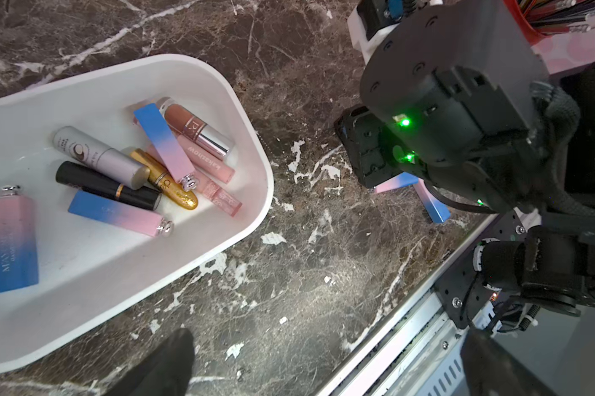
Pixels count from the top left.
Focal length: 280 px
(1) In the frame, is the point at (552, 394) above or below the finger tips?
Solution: below
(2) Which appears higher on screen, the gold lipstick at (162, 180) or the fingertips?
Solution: the gold lipstick at (162, 180)
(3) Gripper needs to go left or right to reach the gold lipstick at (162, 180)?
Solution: left
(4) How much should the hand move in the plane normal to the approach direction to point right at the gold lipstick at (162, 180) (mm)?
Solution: 157 to the left and 32 down
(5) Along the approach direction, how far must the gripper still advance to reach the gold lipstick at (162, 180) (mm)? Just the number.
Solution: 179
